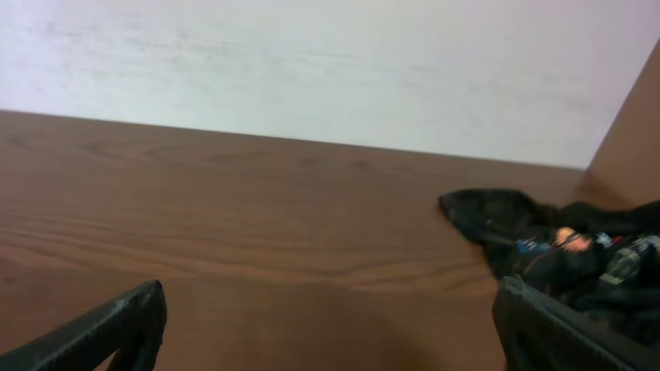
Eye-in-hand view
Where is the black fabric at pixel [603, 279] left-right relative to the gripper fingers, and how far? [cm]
right by 29.2
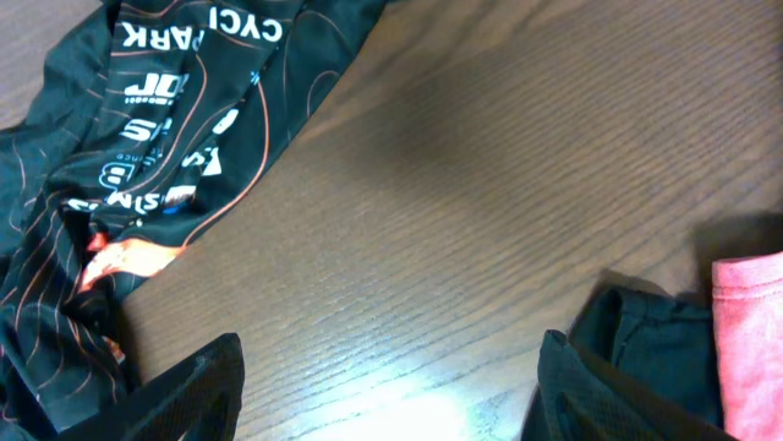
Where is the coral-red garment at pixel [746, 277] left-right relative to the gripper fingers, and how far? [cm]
right by 16.9
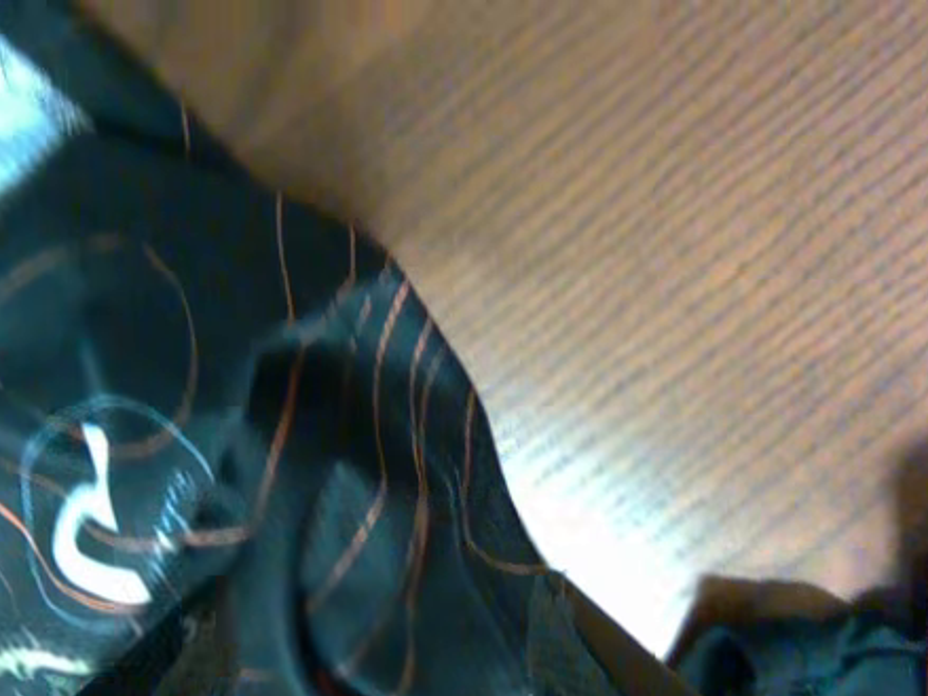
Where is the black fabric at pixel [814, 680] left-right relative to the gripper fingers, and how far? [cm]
right by 10.5
